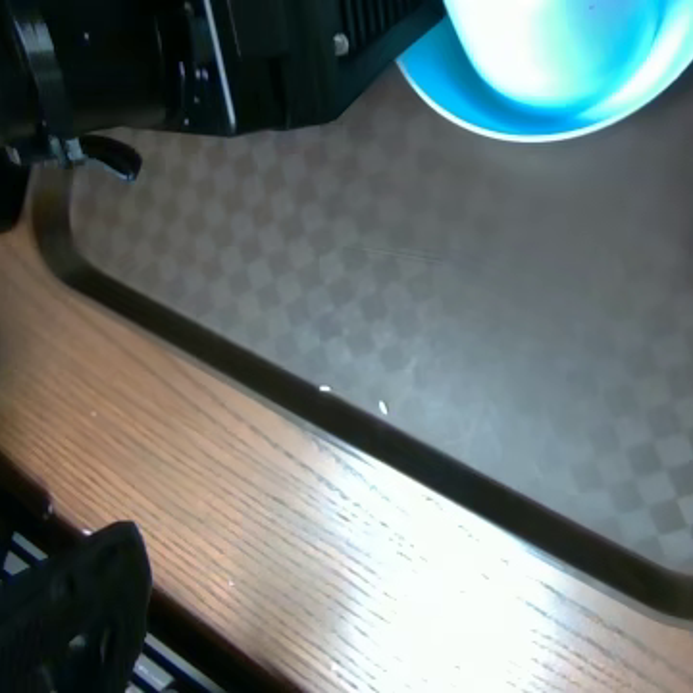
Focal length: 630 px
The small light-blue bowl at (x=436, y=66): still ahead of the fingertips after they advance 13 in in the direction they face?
no
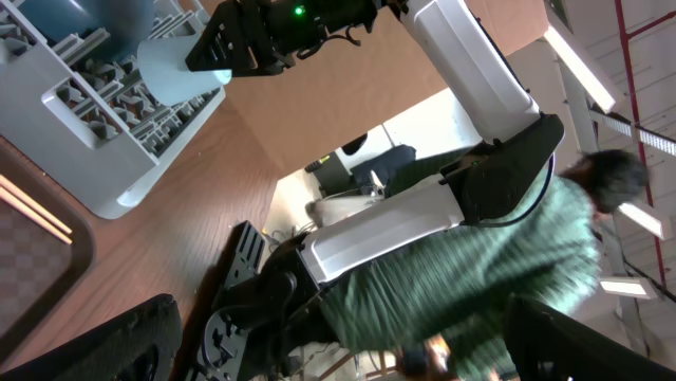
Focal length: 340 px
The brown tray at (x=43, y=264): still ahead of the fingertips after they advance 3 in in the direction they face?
yes
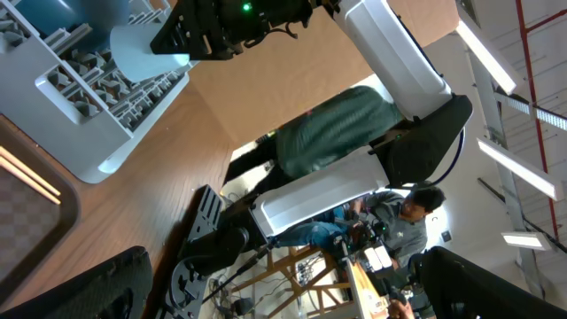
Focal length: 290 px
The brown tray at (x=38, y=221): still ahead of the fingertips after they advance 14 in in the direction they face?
no
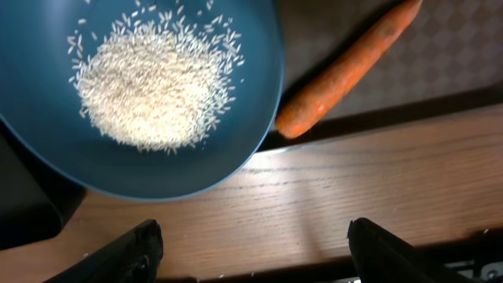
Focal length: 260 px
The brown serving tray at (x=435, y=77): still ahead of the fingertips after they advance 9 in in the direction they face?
no
